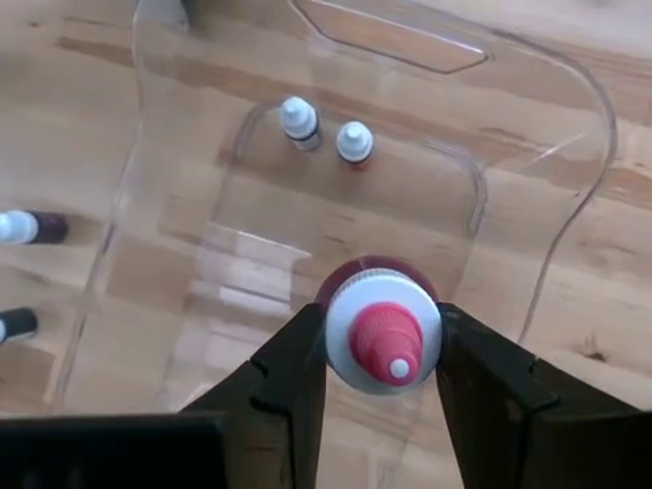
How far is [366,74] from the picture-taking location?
25.5cm

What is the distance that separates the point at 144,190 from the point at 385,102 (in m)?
0.152

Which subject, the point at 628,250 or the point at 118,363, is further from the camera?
the point at 118,363

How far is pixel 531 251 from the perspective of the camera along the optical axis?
0.811 ft

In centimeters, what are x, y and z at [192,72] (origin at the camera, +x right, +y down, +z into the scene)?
(-7.9, -10.2, 26.5)

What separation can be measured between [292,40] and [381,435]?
23.6cm

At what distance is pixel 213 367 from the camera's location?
0.266 m

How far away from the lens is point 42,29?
0.896 ft

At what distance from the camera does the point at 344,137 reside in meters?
0.218

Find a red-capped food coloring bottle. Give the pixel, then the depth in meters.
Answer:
(382, 333), 0.091 meters

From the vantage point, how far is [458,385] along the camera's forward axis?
84mm

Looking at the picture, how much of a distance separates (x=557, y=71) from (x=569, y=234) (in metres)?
0.092

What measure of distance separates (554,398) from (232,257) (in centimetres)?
22.2

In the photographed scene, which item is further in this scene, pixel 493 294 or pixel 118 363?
pixel 118 363

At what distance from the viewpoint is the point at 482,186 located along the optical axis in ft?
0.818

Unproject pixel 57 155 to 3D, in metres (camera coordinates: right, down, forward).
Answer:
(-0.162, -0.054, 0.273)

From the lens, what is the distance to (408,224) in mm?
254
